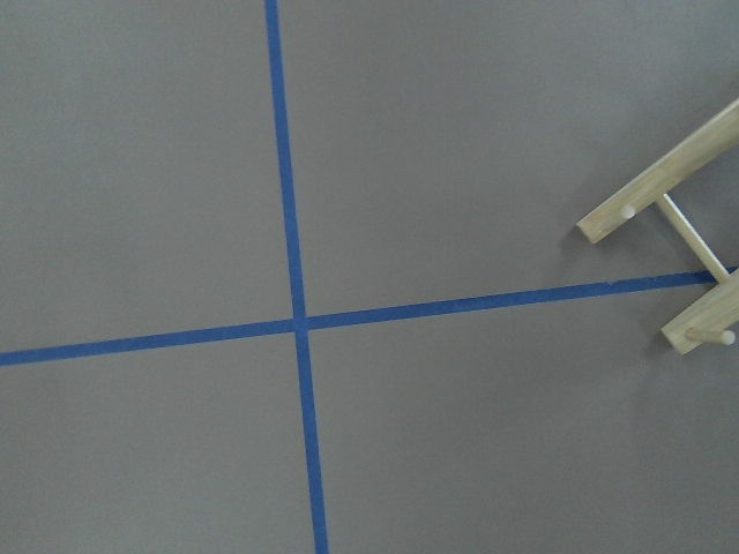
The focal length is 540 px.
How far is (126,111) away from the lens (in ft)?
1.386

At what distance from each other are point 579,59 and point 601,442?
0.293 m

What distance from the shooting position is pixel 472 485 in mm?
400

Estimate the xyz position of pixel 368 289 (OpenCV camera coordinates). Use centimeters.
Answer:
(-0.1, 0.7, 41.0)

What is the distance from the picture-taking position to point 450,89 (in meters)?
0.418

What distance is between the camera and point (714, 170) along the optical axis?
0.407 m

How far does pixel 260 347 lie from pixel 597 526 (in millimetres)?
284

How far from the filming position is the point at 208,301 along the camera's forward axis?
41.2 centimetres

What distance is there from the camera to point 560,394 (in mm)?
402

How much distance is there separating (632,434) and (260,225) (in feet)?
1.052

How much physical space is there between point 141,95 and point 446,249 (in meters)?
0.268

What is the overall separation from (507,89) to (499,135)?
3.7cm

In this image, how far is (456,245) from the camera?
410 mm

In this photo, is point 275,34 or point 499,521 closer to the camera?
point 499,521

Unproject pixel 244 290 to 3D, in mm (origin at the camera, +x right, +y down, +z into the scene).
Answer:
(-96, 8, 412)

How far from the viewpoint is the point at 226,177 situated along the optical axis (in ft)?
1.370

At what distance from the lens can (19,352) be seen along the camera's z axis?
0.413 meters

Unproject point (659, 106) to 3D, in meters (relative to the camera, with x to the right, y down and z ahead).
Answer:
(0.223, -0.134, 0.412)

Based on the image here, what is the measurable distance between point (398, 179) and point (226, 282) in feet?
0.506
